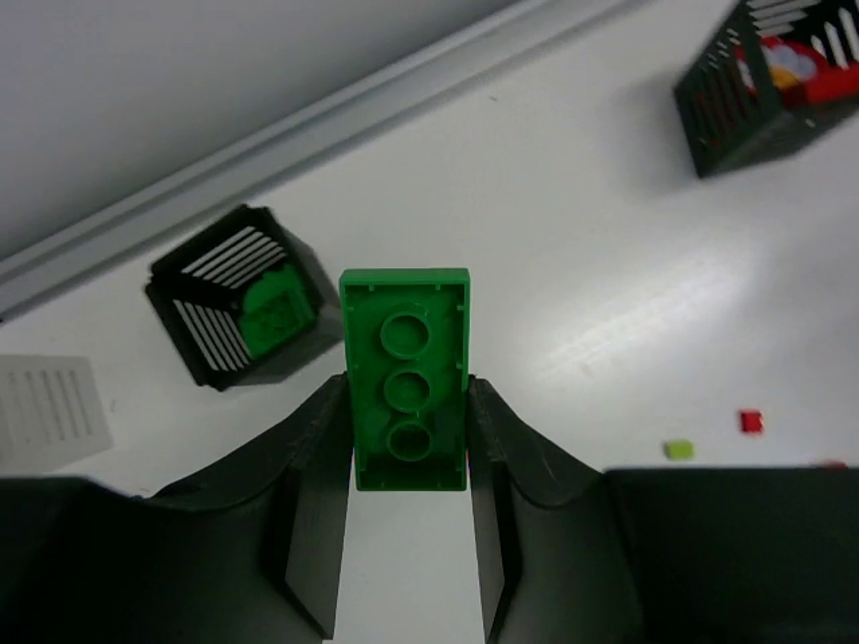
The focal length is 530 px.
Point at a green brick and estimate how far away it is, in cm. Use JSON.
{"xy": [404, 314], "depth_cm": 12.7}
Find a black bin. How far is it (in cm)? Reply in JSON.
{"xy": [246, 302], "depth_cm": 36.5}
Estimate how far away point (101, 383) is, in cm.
40.6
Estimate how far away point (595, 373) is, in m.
0.381
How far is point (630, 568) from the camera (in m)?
0.036
